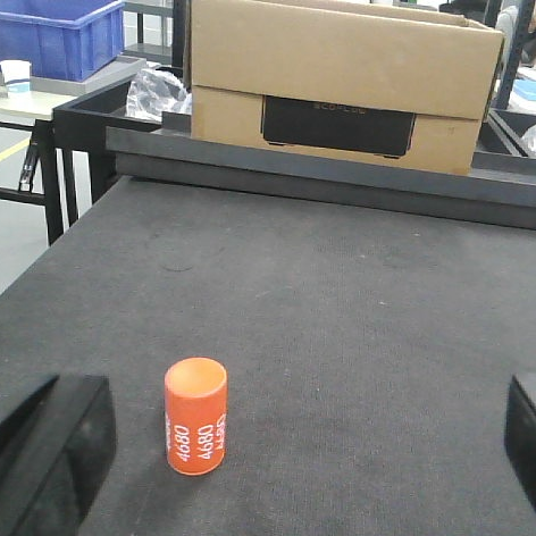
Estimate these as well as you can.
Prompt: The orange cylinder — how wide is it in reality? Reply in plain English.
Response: The breadth of the orange cylinder is about 4.4cm.

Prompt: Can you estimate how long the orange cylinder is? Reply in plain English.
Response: Measured along its longest side, the orange cylinder is about 8.8cm.

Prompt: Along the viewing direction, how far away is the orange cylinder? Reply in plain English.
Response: The distance from the camera to the orange cylinder is 40.0cm.

